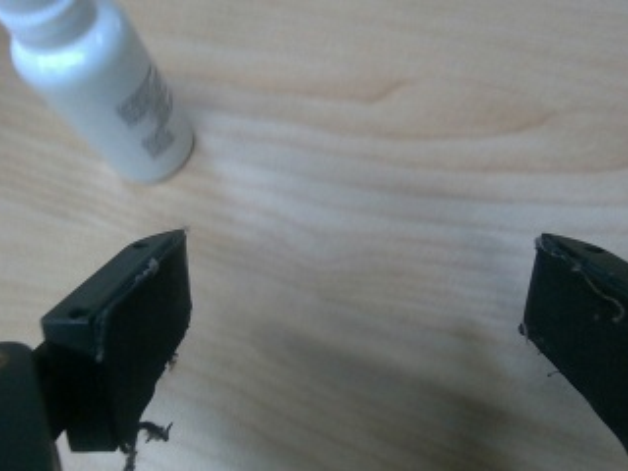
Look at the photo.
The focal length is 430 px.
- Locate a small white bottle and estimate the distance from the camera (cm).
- (103,89), 10.7 centimetres
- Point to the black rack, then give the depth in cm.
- I'd need a view that shows the black rack, and this one doesn't.
